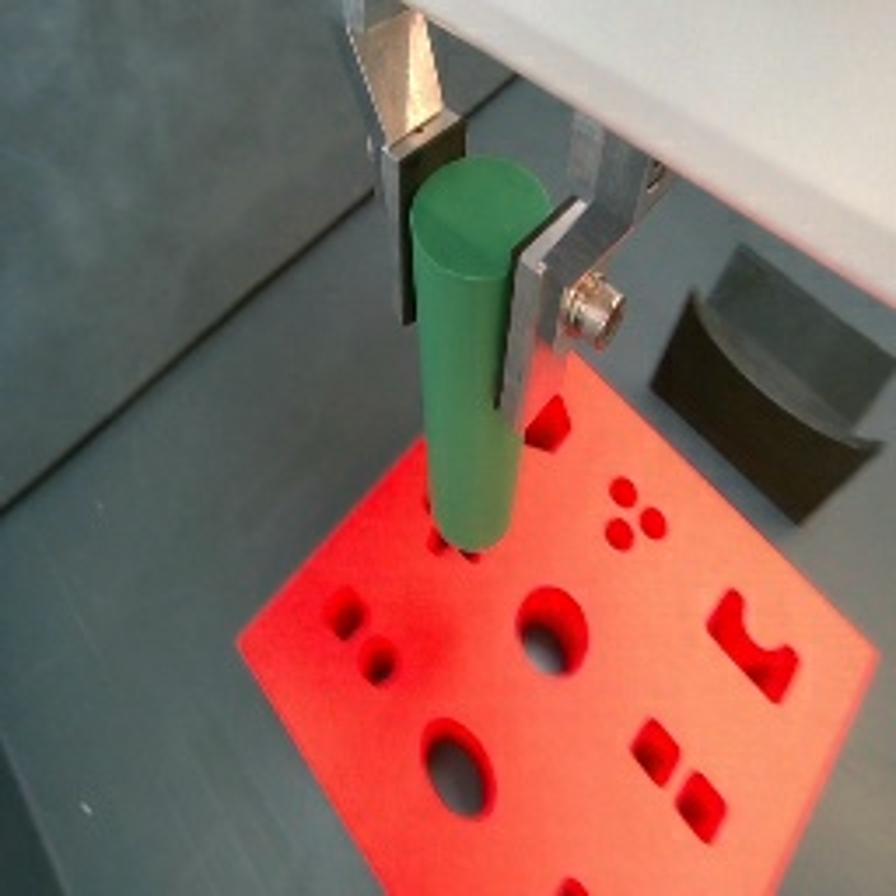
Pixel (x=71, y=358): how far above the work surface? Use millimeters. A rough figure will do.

33

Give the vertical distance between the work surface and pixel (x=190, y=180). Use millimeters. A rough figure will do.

58

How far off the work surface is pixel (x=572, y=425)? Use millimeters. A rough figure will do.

49

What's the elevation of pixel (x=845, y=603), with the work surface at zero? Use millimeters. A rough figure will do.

0

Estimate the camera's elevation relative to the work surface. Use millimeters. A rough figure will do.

320

